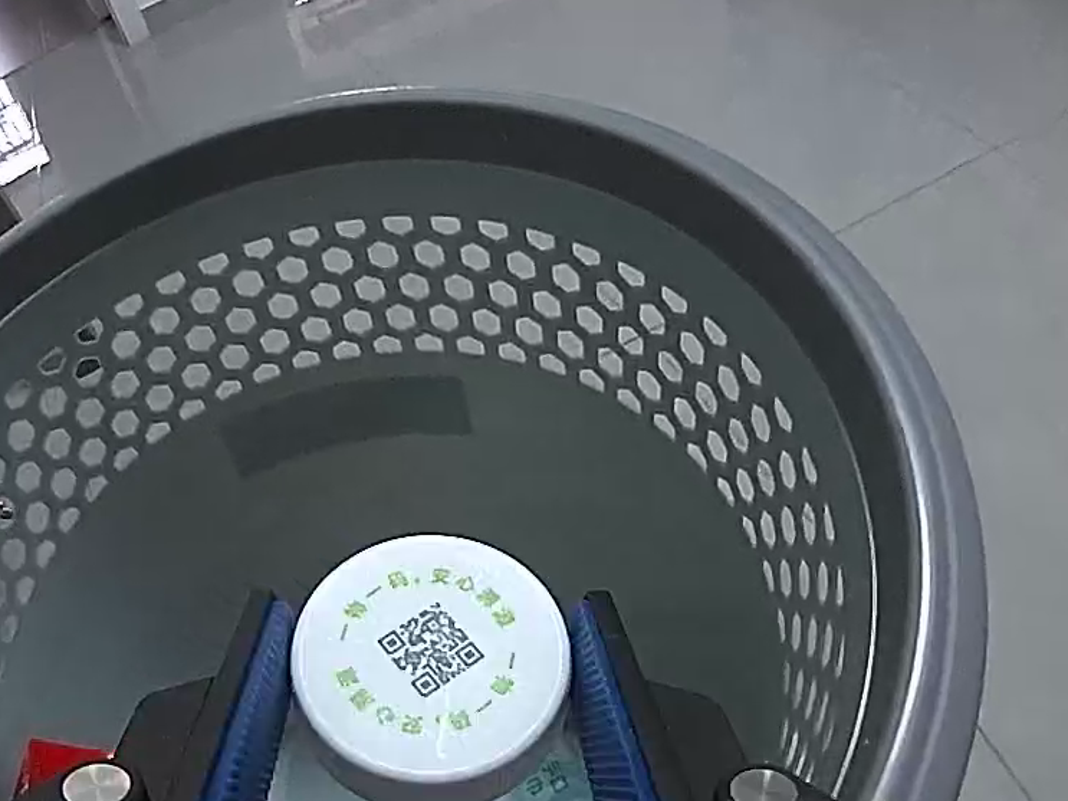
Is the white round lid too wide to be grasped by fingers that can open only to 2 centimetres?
yes
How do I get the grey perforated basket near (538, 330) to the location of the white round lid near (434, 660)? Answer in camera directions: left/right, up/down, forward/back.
left: 3.2 centimetres, down: 5.8 centimetres, back: 14.4 centimetres
